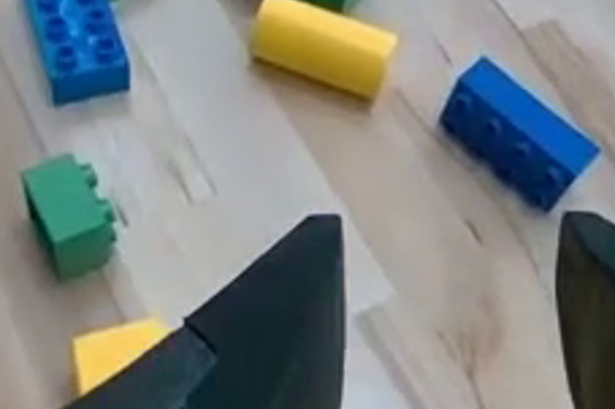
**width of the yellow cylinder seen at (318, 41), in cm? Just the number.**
3.1

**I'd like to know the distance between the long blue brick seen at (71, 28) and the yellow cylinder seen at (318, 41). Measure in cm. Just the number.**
10.3

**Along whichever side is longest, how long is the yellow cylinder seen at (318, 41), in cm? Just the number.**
6.2

